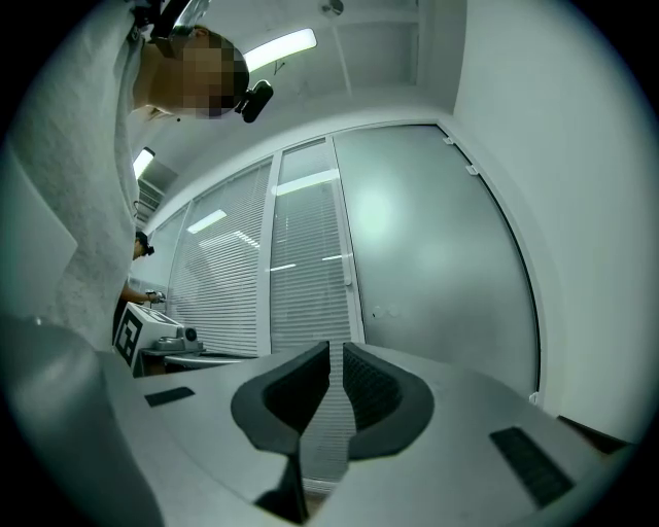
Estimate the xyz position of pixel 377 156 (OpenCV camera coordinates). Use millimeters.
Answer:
(294, -681, 847)

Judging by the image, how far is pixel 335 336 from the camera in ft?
1.981

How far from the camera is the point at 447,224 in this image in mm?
628

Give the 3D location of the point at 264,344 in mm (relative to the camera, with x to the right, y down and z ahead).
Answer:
(-318, 382, 660)

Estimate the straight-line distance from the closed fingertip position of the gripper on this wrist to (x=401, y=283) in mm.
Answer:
583

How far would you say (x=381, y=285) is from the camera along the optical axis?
624mm

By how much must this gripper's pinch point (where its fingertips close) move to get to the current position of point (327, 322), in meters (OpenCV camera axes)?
(-0.005, 0.193, 0.522)

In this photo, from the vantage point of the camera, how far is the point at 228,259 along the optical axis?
2.939 feet

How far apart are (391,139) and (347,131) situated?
37.0 centimetres

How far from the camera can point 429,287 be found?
1.879 ft

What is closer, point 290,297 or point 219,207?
point 290,297

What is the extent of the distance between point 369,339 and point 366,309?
0.120 meters

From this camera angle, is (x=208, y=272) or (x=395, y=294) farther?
(x=208, y=272)

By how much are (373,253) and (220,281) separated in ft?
3.002

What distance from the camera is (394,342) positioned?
543mm

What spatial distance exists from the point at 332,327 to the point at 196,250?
1.254 metres

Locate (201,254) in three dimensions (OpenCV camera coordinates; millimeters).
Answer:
(-1009, -75, 1004)

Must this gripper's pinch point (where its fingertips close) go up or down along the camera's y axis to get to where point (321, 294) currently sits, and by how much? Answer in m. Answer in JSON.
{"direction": "down", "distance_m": 0.082}

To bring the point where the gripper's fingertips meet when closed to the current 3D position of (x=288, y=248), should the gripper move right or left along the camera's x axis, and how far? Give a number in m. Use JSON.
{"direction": "left", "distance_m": 0.212}

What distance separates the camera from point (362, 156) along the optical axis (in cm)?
87.3

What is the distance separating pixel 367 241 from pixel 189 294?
128.3 cm

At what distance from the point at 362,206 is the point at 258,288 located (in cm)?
68.5

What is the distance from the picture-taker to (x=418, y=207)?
27.06 inches

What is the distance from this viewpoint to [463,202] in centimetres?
63.6

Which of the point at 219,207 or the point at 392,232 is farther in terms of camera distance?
the point at 219,207
